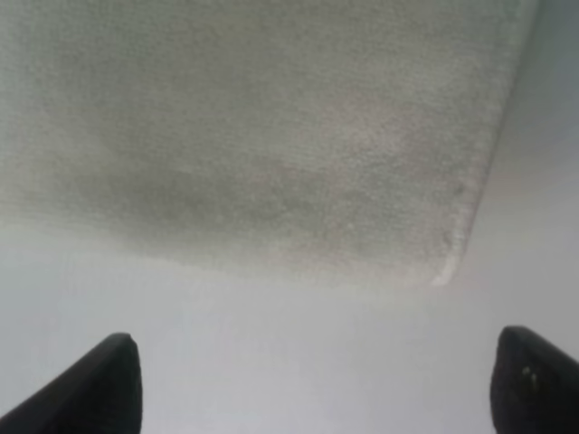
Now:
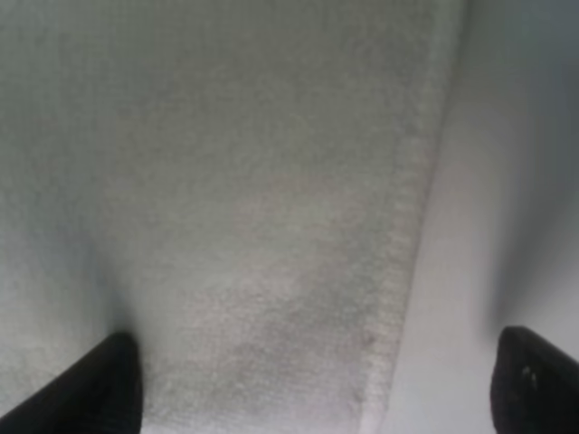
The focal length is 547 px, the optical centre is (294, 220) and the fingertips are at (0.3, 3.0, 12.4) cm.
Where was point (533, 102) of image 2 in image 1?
out of view
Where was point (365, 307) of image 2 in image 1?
[459, 162]
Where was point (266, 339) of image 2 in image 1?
[372, 188]
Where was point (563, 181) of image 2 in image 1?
out of view
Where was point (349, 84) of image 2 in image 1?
out of view
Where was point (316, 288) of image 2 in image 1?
[418, 146]
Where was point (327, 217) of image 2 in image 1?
[435, 85]
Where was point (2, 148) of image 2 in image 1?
out of view
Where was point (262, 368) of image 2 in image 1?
[368, 212]
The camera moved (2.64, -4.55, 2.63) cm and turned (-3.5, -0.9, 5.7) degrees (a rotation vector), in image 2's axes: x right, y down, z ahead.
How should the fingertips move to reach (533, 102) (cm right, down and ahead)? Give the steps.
Same point in image 1: out of view, so can't triangulate
Estimated depth ≈ 10.6 cm
Right of the camera = (x - centre x) × depth / focal length = (533 - 294) × 10.6 / 547 = 4.6 cm
Down from the camera = (y - centre y) × depth / focal length = (102 - 220) × 10.6 / 547 = -2.3 cm
Offset = (right, down, depth) - fingertips = (4.6, -2.3, 10.6) - (0.3, 3.0, 12.4) = (4.3, -5.3, -1.8) cm
If I closed now, would that point be between the fingertips? no
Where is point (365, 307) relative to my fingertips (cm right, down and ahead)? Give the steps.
Same point in image 1: (459, 162)
Lens distortion: small
With the camera's turn undone = (459, 162) rotated by (3.5, 0.9, -5.7) degrees = (462, 111)
Shift in y = 111 - 307 = -196 px
Pixels from centre = 111 - 220 = -109 px
Depth = (focal length × move down - pixels from centre × move ahead) / shift = (547 × (-4.55) - (-109) × 2.63) / (-196) = (-2488.85 - (-286.67)) / (-196) = -2202.18 / (-196) = 11.2 cm
Right of the camera = (x - centre x) × depth / focal length = (365 - 294) × 11.2 / 547 = 1.5 cm
Down from the camera = (y - centre y) × depth / focal length = (307 - 220) × 11.2 / 547 = 1.8 cm
Offset = (right, down, depth) - fingertips = (1.5, 1.8, 11.2) - (0.3, 3.0, 12.4) = (1.2, -1.2, -1.2) cm
If I closed now, would that point be between the fingertips? maybe
